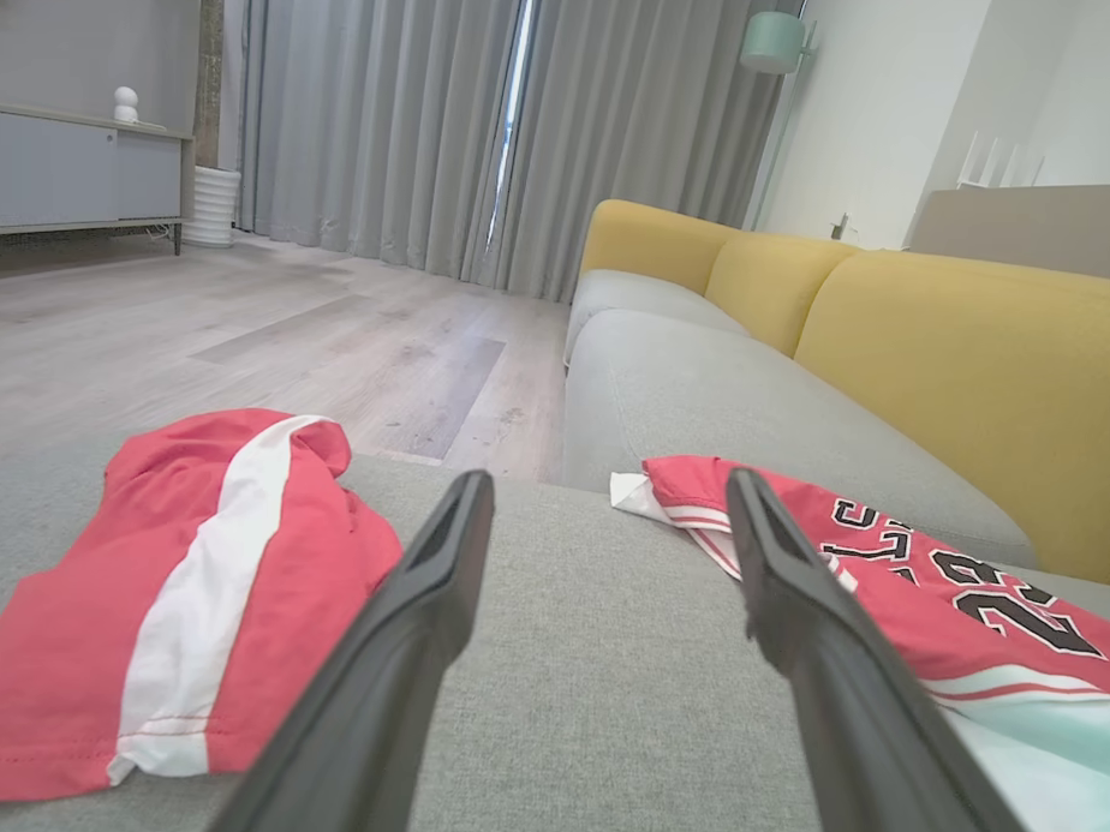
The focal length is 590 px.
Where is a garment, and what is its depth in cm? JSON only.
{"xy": [154, 651], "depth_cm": 19.9}
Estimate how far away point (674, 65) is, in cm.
325.2
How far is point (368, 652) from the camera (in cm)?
6.6
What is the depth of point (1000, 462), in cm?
87.1
